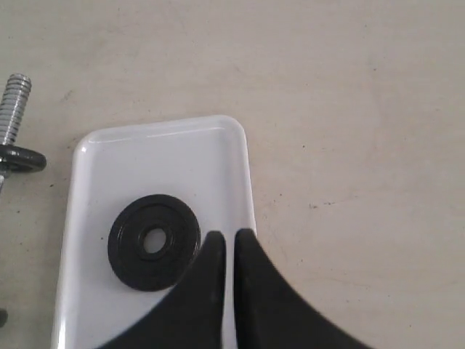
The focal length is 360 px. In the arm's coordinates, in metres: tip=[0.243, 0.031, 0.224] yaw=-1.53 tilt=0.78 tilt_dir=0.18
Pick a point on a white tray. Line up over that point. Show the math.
White tray: pixel (192, 160)
Going straight down, the gripper lands at: (259, 295)
Error right in the image ~ -0.072 m
Error up in the image ~ 0.142 m
Image right, in the arm's axes = (cos(yaw), sin(yaw)) = (cos(-1.53), sin(-1.53)) = (0.041, -0.999)
Image up, in the arm's axes = (-sin(yaw), cos(yaw)) = (0.999, 0.041)
Move = error right * image right + error up * image up = -0.072 * (0.041, -0.999) + 0.142 * (0.999, 0.041) = (0.139, 0.078) m
Target = tip + move = (0.243, 0.031) + (0.139, 0.078) = (0.382, 0.109) m
Length of the move = sqrt(0.139**2 + 0.078**2) = 0.159 m
Lined up to begin with (within 0.02 m)? 0.159 >= 0.02, so no
